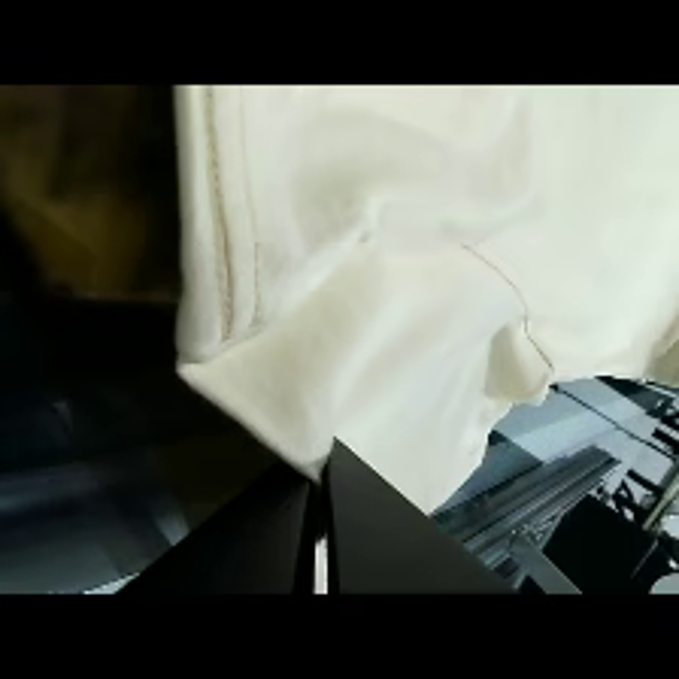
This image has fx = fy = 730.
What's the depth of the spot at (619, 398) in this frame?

Somewhere near 0.652 m.

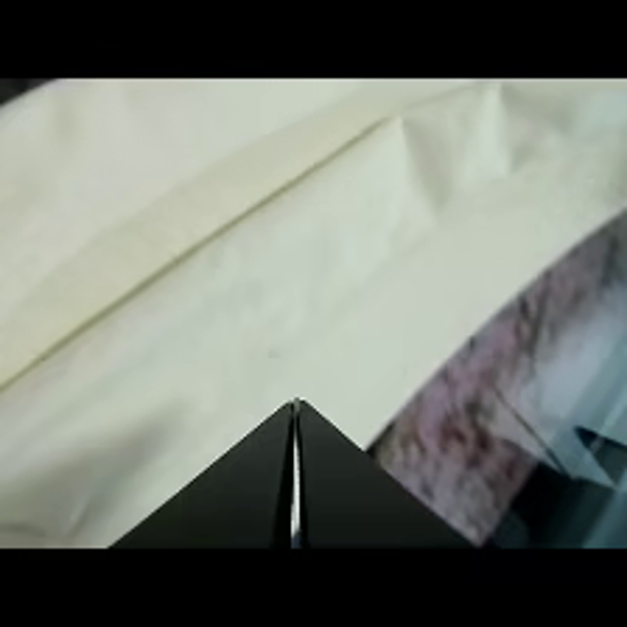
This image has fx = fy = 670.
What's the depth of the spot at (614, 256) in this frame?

Somewhere near 0.486 m.

